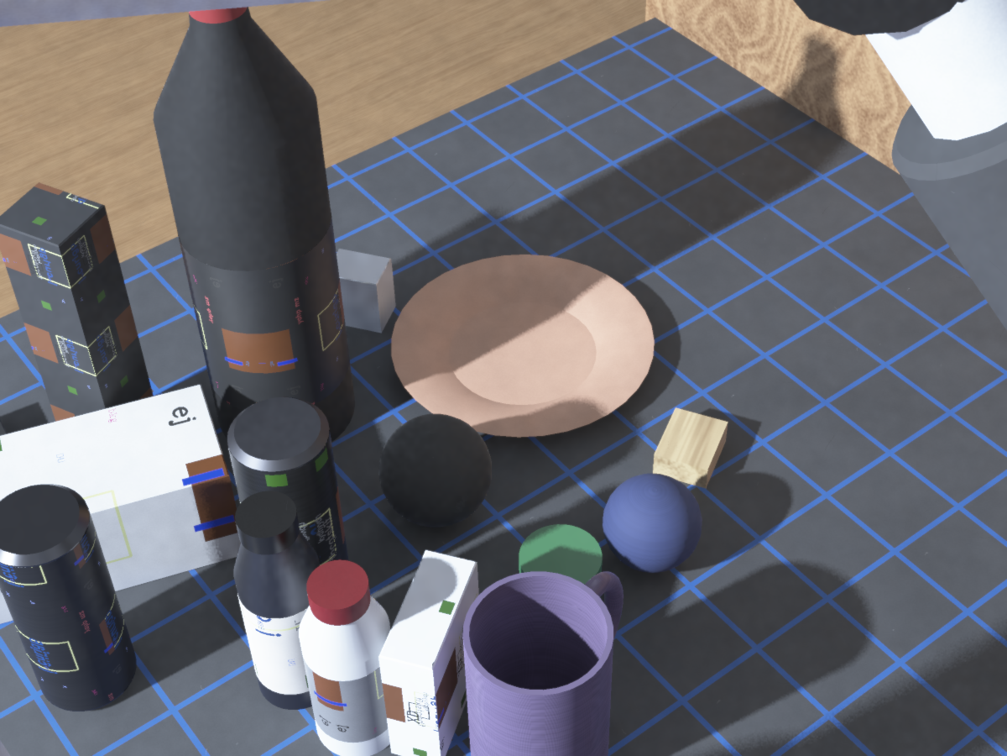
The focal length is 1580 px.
Compared with the plate at (x=523, y=345), is the mug at (x=541, y=653) closer to the camera? True or false?

true

What's the distance from my viewpoint to the spot at (x=454, y=312), in centimetres? Reply in plain English.

The distance from the camera to the spot at (x=454, y=312) is 106.6 cm.

Which of the spot at (x=838, y=237) and the box at (x=73, y=301) is at the front, depth-wise? Reply in plain English.

Weighing the spot at (x=838, y=237) against the box at (x=73, y=301) for camera distance, the nearer is the box at (x=73, y=301).

Give the 3D distance separating the mug at (x=541, y=653) and the bottle at (x=274, y=594). Report lengths in centimetres. Reply in plain English.

The distance separating the mug at (x=541, y=653) and the bottle at (x=274, y=594) is roughly 14.5 cm.

which one closer to camera, the bottle at (x=274, y=594) or the spot at (x=613, y=564)? Reply in plain English.

In the comparison between the bottle at (x=274, y=594) and the spot at (x=613, y=564), the closer to the camera is the bottle at (x=274, y=594).

Range to the spot at (x=795, y=61), in centimetres? Reply in plain English.

From the viewpoint of this photo, the spot at (x=795, y=61) is 121.2 cm away.

Say the depth of the spot at (x=302, y=438). Report lengths in centimetres. Reply in plain English.

The camera's distance to the spot at (x=302, y=438) comes out to 81.5 cm.

